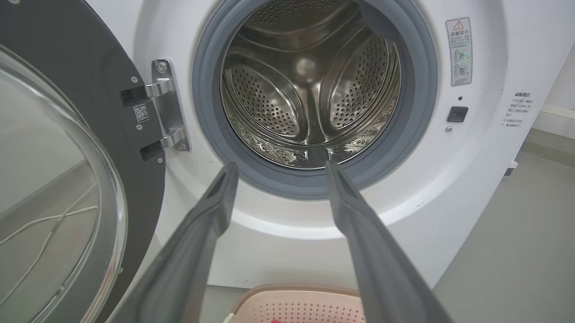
The image puts point (x=146, y=190) at a depth of 303 mm.
The image puts point (x=44, y=29) at a depth of 178 mm.
The image puts point (x=302, y=119) at a depth of 735 mm.
The image puts point (x=82, y=271) at a depth of 230 mm.
The image puts point (x=184, y=46) at a depth of 296 mm.
